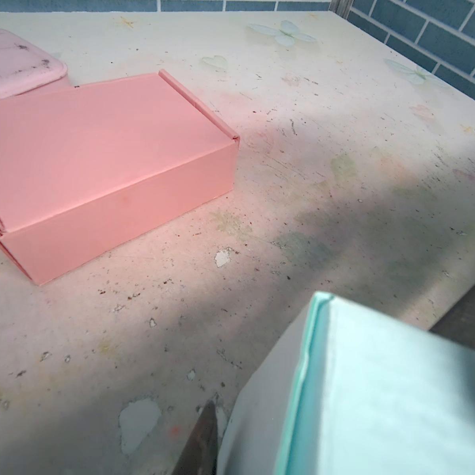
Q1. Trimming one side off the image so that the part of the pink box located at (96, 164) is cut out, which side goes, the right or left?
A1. left

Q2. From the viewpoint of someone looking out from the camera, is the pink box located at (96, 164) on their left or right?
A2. left

